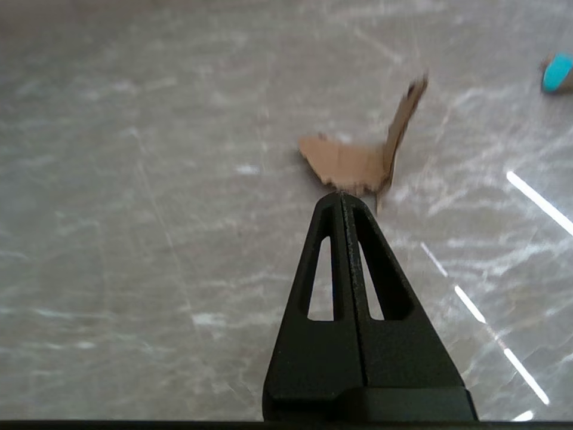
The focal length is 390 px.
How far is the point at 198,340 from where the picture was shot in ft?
0.59

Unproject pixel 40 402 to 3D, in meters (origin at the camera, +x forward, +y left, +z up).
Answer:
(0.168, 0.105, -0.080)

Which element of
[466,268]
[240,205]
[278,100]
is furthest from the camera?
[278,100]

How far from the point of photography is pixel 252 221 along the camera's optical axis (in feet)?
0.74

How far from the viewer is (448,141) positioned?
0.857ft

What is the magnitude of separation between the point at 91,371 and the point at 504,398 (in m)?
0.18

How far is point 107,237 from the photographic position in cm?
22.6

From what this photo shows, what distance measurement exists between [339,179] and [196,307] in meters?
0.11

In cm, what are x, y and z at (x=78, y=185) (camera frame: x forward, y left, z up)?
(25.7, 13.4, 1.9)

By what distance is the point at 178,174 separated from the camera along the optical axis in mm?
258

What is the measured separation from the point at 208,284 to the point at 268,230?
4.5 centimetres

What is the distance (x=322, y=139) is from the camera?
10.11 inches

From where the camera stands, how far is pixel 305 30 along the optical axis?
38.3 cm

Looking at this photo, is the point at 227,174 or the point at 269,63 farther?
the point at 269,63

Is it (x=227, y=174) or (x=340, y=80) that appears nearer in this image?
(x=227, y=174)

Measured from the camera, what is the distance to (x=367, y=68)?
1.078 feet

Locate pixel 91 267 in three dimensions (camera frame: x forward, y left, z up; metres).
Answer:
(0.212, 0.104, -0.028)

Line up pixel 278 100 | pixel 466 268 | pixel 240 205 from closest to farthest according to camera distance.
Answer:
pixel 466 268 → pixel 240 205 → pixel 278 100

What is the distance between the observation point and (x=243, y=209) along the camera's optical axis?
0.23 m

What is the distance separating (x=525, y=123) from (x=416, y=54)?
119mm

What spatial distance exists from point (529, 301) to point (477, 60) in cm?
23.2

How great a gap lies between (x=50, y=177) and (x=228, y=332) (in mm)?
172

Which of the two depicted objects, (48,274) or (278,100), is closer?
(48,274)
